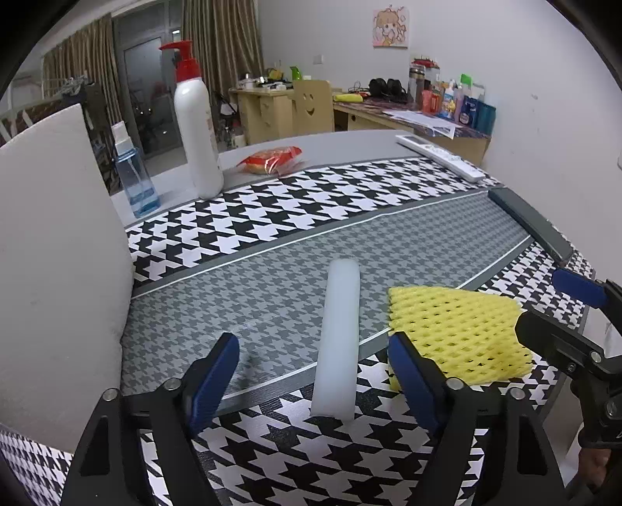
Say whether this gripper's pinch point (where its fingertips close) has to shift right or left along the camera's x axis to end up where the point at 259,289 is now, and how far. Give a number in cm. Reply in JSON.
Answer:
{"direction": "left", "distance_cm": 3.7}

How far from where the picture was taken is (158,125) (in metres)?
2.400

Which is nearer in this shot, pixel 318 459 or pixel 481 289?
pixel 318 459

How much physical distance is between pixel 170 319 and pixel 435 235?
0.233m

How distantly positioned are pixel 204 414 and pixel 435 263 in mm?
187

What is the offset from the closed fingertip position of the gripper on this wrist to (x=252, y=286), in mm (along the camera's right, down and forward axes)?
(-42, -24, 34)

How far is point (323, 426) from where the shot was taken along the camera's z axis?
103 millimetres

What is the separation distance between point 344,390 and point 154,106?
3.839m

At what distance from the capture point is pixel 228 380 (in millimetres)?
93

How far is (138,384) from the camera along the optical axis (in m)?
0.110

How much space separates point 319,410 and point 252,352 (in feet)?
0.171

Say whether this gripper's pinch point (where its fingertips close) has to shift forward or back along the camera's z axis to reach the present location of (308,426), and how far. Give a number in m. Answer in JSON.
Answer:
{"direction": "back", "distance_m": 0.027}

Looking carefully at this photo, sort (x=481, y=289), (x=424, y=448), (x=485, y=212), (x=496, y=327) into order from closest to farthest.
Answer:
1. (x=424, y=448)
2. (x=496, y=327)
3. (x=481, y=289)
4. (x=485, y=212)

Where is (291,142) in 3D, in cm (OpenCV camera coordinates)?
(-3.8, -22.8, 37.9)

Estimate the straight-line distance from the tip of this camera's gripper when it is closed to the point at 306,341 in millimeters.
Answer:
10

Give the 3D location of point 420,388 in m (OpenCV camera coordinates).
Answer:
(0.039, 0.042, 0.073)

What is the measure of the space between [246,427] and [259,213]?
0.614 feet

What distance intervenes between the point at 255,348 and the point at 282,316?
1.06 inches

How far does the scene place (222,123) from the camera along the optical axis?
2346 mm

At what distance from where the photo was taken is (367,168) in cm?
30.0

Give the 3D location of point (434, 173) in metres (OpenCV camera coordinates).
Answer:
(0.181, -0.146, 0.305)

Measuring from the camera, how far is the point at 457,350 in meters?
0.115

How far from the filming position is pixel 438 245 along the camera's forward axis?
19.3cm

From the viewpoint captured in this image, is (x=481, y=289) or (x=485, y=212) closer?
(x=481, y=289)

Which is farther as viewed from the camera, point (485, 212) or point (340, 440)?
point (485, 212)

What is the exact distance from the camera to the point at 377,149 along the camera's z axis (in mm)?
361

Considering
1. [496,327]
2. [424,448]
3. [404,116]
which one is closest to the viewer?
[424,448]
